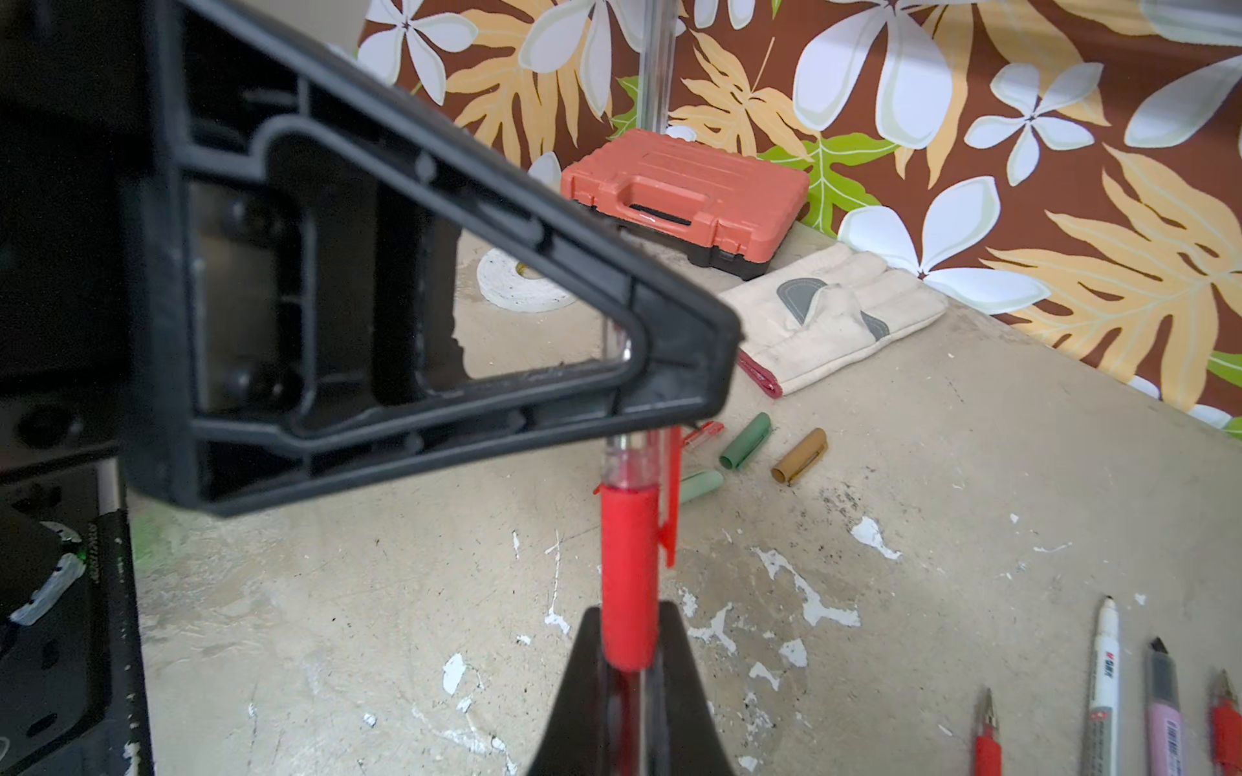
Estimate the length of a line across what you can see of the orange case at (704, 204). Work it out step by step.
Actual size ≈ 26.1 cm
Opposite edges: (572, 164), (787, 229)
Apparent size = √((787 - 572)² + (229 - 164)²) = 225 px
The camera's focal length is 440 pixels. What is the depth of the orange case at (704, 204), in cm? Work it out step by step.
Depth = focal length × actual size / apparent size = 440 × 26.1 / 225 = 51.0 cm
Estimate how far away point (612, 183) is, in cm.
50.1
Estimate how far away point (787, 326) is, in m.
0.42
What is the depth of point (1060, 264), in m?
0.43
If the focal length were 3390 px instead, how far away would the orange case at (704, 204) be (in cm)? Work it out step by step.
Depth = focal length × actual size / apparent size = 3390 × 26.1 / 225 = 393.2 cm
